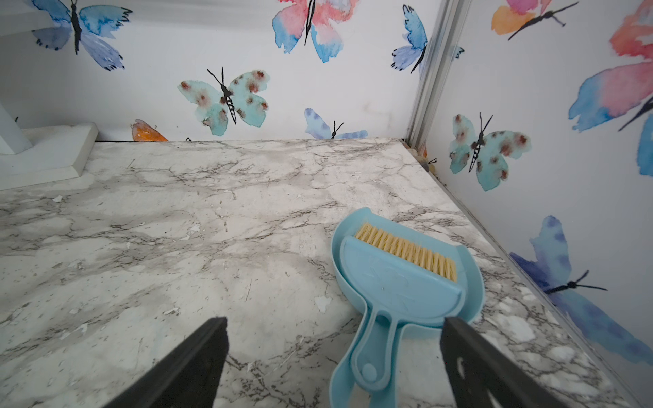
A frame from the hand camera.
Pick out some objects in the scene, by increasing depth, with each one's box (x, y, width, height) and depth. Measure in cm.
1. light blue dustpan: [330, 208, 154, 200]; 18.7 cm
2. light blue hand brush: [340, 236, 125, 156]; 19.3 cm

